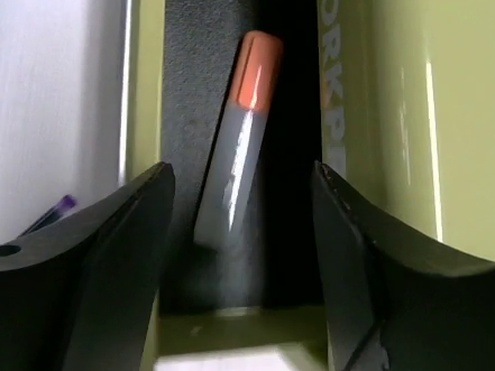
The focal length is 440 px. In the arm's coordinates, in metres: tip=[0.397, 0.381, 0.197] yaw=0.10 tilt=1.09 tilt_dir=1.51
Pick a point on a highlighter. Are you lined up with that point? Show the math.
Highlighter: at (234, 160)
Going straight down, the gripper lands at: (197, 184)
Error right in the image ≈ 0.018 m
Error up in the image ≈ 0.013 m
Image right, in the arm's axes = (cos(yaw), sin(yaw)) = (cos(0.10), sin(0.10)) = (0.995, 0.100)
Image up, in the arm's axes = (-sin(yaw), cos(yaw)) = (-0.100, 0.995)
Move = error right × image right + error up × image up = 0.018 × (0.995, 0.100) + 0.013 × (-0.100, 0.995) = (0.017, 0.015) m
New position = tip + move = (0.397, 0.381) + (0.017, 0.015) = (0.414, 0.396) m
Length of the move = √(0.017² + 0.015²) = 0.023 m
Lined up (within 0.02 m)? 0.023 ≥ 0.02, so no
